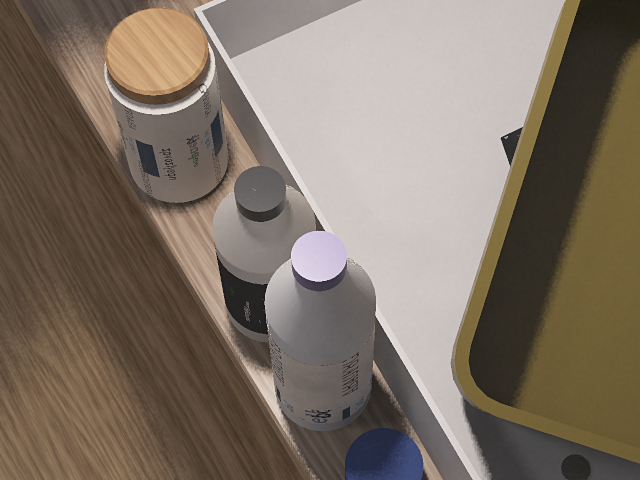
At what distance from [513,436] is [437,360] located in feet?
0.232

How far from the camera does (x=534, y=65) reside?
3.445 ft

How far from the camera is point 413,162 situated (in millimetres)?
1016

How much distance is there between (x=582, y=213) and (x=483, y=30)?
0.213m

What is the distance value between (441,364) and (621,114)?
200 millimetres

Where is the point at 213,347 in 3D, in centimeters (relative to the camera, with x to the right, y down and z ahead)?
(-12.2, 12.3, 164.6)

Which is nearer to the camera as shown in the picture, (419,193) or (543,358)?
(543,358)

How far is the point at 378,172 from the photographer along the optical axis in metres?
1.013

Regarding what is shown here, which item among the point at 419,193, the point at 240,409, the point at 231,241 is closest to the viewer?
the point at 231,241

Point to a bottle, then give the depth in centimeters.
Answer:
(256, 242), 84.8 centimeters

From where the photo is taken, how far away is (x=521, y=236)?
2.981ft

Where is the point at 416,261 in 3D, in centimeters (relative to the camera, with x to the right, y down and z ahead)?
(6.6, 1.5, 98.2)

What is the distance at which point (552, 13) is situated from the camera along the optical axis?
1070mm

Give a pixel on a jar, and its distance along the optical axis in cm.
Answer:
[167,104], 89.2 cm

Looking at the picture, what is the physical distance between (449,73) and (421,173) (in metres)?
0.086

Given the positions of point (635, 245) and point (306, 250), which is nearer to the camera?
point (306, 250)

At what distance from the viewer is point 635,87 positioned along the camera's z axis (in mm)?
914

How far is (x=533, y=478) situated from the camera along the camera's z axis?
915mm

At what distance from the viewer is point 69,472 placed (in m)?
1.584
